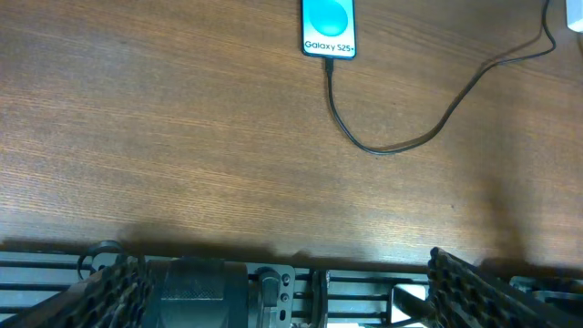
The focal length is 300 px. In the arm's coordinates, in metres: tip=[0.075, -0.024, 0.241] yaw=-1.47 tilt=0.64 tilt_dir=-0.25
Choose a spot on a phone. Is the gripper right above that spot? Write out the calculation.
Phone: at (329, 26)
Going straight down, the gripper lands at: (234, 223)
Offset right in the image ≈ 0.114 m
Offset up in the image ≈ 0.259 m
Image right, in the arm's axes = (cos(yaw), sin(yaw)) = (cos(-1.47), sin(-1.47)) = (0.101, -0.995)
Image up, in the arm's axes = (-sin(yaw), cos(yaw)) = (0.995, 0.101)
Move = offset right · image right + offset up · image up = 0.114 · (0.101, -0.995) + 0.259 · (0.995, 0.101) = (0.269, -0.087) m
Goal = tip + move = (0.075, -0.024) + (0.269, -0.087) = (0.344, -0.111) m
Distance to move = √(0.269² + (-0.087)²) = 0.283 m
Lined up (within 0.02 m)? 0.283 ≥ 0.02, so no
